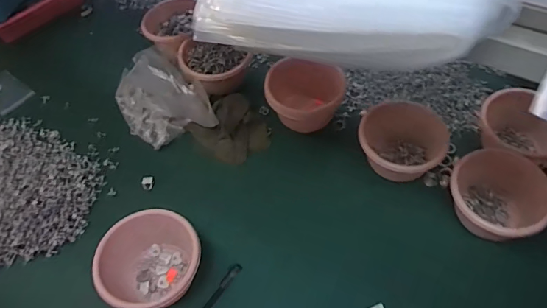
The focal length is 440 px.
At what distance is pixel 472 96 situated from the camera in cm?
87.3

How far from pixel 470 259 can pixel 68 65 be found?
0.90 metres

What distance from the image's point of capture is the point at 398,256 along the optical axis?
0.80m

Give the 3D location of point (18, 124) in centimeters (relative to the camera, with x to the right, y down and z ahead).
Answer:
(-48.9, -5.7, 86.2)

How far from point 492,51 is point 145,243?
2.465 feet

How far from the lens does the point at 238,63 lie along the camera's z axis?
2.821 ft

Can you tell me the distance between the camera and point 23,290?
71.2cm

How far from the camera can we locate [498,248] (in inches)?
28.40

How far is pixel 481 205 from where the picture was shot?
736 millimetres

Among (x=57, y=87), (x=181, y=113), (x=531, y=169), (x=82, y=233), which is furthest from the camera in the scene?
(x=57, y=87)

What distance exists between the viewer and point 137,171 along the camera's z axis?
2.670ft

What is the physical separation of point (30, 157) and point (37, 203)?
0.11 metres

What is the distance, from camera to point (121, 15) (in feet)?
3.42

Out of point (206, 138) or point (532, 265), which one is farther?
point (206, 138)

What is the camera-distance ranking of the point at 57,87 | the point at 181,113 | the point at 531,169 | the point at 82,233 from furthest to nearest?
the point at 57,87, the point at 181,113, the point at 82,233, the point at 531,169

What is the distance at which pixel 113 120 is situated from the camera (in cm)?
88.3

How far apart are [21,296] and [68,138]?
291 mm

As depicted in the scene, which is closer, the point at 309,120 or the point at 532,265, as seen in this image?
the point at 532,265

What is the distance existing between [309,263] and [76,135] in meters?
0.51

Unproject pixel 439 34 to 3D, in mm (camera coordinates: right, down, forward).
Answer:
(119, -86, 310)

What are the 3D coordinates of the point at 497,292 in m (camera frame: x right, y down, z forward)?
(0.358, 0.220, 0.701)

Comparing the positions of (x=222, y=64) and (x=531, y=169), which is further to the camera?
(x=222, y=64)

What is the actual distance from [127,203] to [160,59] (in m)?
0.26
